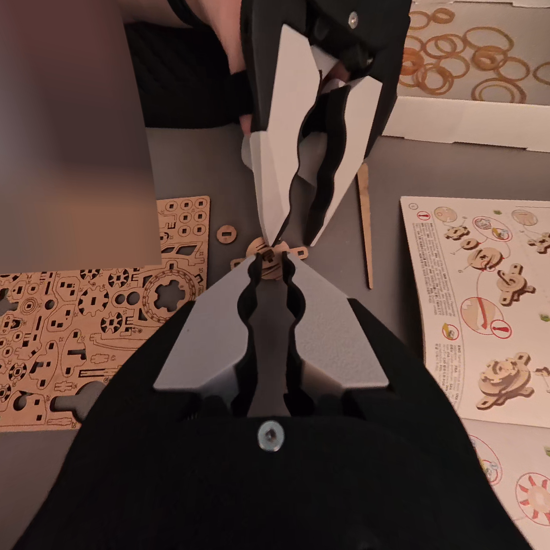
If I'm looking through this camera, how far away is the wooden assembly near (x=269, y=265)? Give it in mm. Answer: Maybe 162 millimeters.
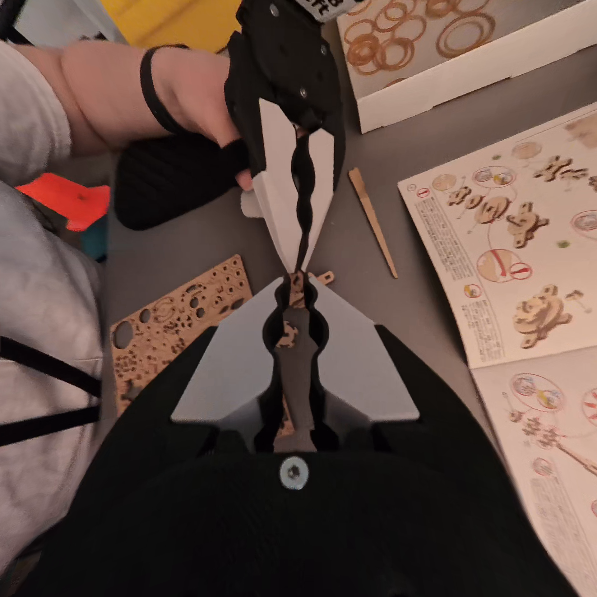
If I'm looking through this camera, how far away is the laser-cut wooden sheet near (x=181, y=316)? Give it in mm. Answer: Maybe 251 millimeters.
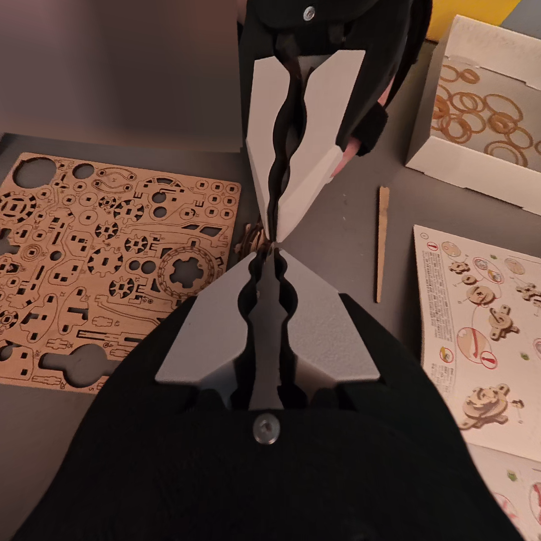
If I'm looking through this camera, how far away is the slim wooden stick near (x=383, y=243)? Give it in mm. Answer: Maybe 181 millimeters.
